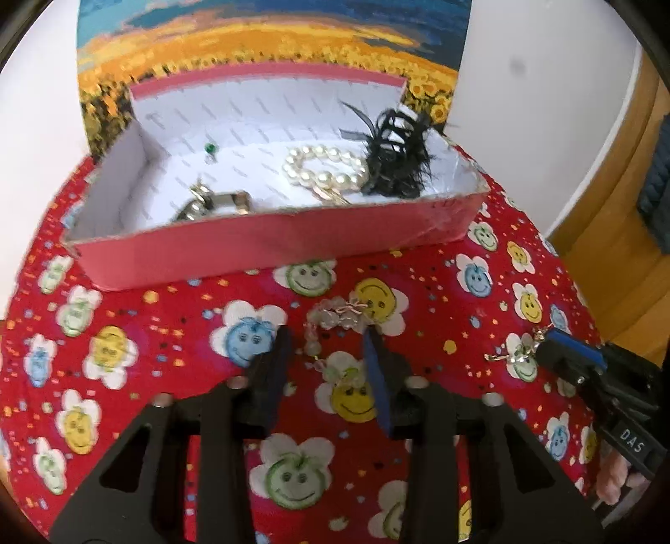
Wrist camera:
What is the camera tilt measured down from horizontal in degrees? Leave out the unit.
53
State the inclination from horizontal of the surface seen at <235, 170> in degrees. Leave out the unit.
1
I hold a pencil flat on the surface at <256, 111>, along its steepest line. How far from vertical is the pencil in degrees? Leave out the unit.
5
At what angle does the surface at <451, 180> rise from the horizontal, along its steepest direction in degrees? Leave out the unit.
86
